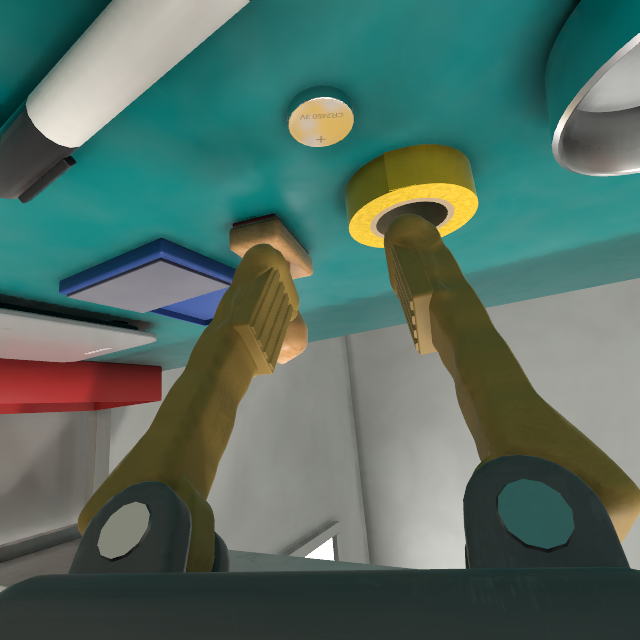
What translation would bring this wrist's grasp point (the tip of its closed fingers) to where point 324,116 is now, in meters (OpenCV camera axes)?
(-0.005, -0.054, 0.000)

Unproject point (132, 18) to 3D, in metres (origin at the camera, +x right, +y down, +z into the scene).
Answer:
(-0.044, -0.070, 0.088)

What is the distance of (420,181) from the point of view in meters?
0.157

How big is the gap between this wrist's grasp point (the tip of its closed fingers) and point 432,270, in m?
0.041

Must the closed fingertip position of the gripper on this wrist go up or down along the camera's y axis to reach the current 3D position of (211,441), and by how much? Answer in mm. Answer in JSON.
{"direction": "down", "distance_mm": 47}

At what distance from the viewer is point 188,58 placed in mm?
114

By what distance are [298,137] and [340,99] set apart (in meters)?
0.022

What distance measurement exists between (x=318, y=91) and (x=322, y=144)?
23 millimetres

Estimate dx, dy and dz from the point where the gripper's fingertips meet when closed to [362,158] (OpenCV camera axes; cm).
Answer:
(1.2, -5.3, 3.2)

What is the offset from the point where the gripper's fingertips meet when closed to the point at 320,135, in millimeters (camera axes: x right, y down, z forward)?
(-7, -52, 9)

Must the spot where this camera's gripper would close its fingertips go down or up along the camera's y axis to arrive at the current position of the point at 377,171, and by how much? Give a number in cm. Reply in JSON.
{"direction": "up", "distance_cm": 4.7}

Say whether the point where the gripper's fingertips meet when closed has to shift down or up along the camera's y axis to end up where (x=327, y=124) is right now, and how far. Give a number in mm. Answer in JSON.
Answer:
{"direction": "up", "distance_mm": 53}

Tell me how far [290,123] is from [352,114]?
0.022 meters

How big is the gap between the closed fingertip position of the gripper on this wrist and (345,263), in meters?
0.150

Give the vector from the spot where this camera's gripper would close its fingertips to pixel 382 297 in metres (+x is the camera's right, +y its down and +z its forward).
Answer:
(0.056, -0.004, 0.243)

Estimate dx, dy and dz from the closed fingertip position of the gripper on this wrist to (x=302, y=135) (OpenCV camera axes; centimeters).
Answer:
(-1.3, -5.1, 0.8)

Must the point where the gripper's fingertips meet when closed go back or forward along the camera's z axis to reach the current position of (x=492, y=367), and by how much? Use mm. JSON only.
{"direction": "back", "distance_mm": 61}

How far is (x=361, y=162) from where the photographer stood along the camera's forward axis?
0.169 meters

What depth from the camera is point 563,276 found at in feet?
1.197

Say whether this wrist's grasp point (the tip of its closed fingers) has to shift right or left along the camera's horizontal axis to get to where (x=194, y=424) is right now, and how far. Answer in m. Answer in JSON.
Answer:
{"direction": "left", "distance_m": 0.035}
